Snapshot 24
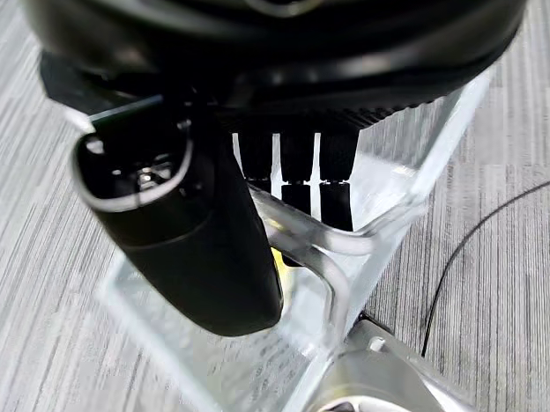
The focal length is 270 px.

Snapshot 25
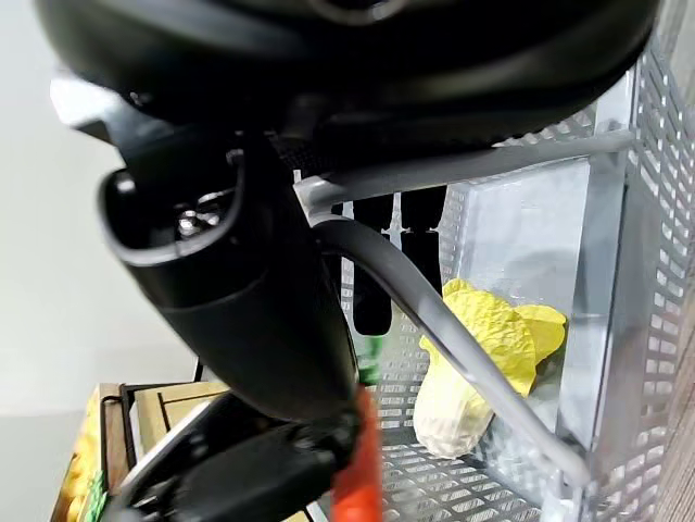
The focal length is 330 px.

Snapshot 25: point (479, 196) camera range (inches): 16
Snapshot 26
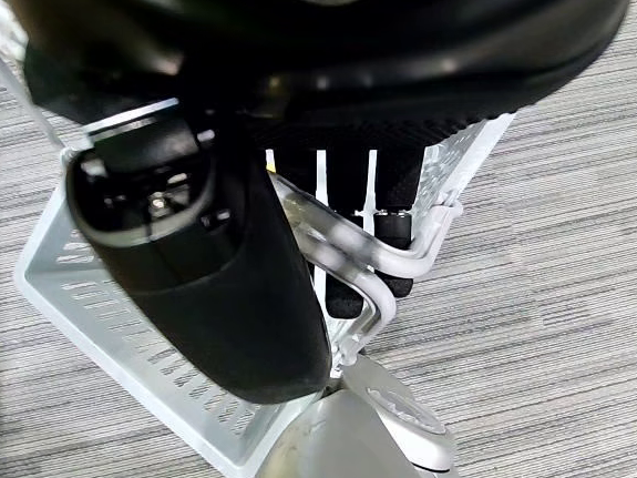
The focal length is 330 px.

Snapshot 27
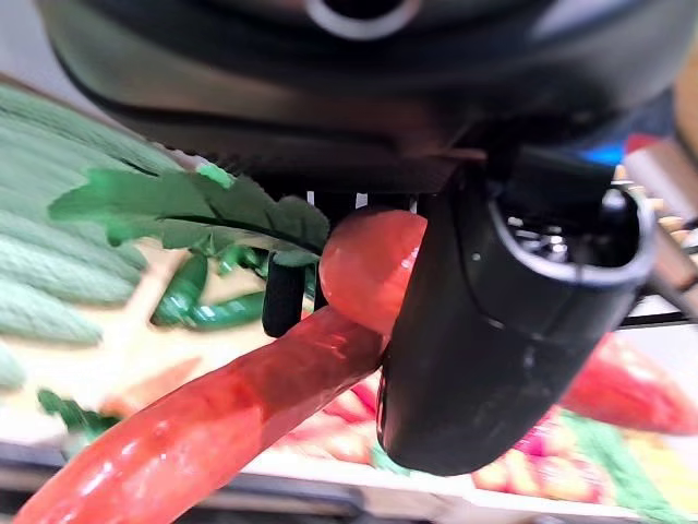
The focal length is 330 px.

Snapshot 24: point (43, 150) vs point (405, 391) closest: point (405, 391)
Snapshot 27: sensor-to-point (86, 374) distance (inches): 11
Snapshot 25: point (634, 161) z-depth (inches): 6
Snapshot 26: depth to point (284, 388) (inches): 3
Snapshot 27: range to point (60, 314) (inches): 12
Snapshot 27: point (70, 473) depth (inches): 3
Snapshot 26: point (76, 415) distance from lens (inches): 22
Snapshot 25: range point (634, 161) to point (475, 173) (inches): 5
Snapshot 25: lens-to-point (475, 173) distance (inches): 4
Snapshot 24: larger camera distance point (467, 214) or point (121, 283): point (467, 214)
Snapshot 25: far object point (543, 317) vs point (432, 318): point (543, 317)
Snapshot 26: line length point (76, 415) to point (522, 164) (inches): 35
